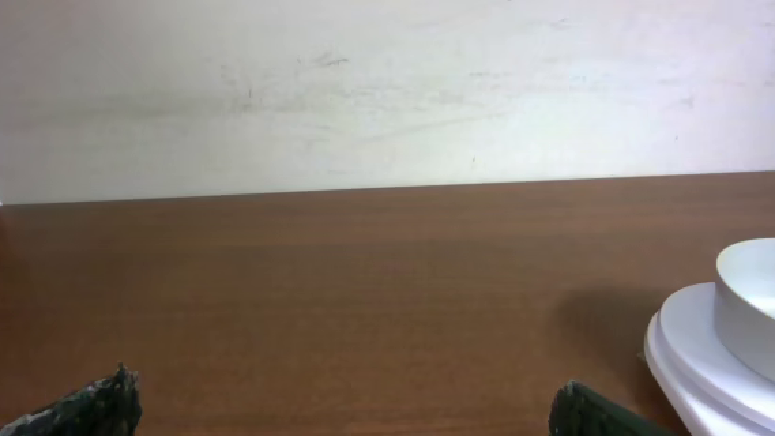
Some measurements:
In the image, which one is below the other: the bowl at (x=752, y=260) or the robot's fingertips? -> the robot's fingertips
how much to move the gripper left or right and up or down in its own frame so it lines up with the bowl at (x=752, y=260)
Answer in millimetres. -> 269 mm right, then 66 mm down
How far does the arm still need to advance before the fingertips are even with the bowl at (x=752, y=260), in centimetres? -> 18.9 cm
